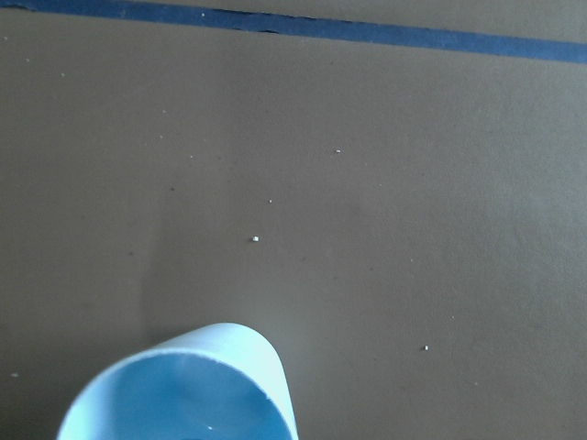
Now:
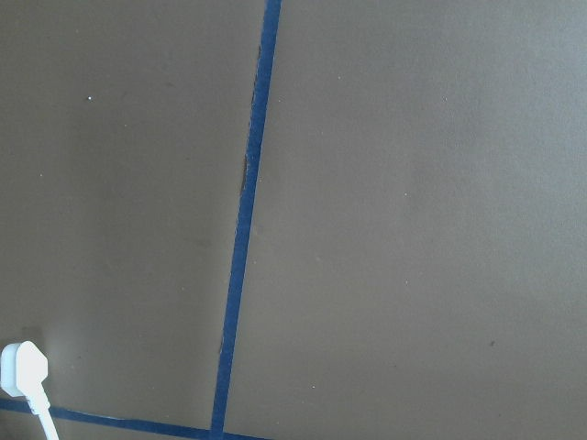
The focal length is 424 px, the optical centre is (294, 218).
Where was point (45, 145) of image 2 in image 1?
[359, 413]
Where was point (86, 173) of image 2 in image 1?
out of view
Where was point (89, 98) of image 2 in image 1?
[424, 347]
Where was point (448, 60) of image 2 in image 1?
out of view
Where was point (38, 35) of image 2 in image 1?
[358, 266]
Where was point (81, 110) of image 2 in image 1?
[412, 363]
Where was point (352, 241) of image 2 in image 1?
out of view
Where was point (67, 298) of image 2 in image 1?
out of view
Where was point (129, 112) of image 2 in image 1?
[481, 364]
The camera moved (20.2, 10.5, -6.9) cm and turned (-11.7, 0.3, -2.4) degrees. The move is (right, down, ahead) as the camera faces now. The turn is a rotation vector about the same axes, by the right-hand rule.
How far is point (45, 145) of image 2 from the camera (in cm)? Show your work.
Same point in image 1: (359, 413)
Lens distortion: small
Without the rotation = (359, 413) rotated by (11.7, -0.3, 2.4) degrees = (346, 318)
Shift in x = 346 − 45 = 301 px
Pixels from centre = 346 − 294 = 52 px
Depth = (focal length × move right − pixels from centre × move ahead) ÷ shift = (424 × 20.2 − 52 × (-6.9)) ÷ 301 = (8564.8 − (-358.8)) ÷ 301 = 8923.6 ÷ 301 = 29.6 cm
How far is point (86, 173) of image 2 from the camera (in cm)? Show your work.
Same point in image 1: out of view, so can't triangulate
Depth by eye ≈ 29.9 cm
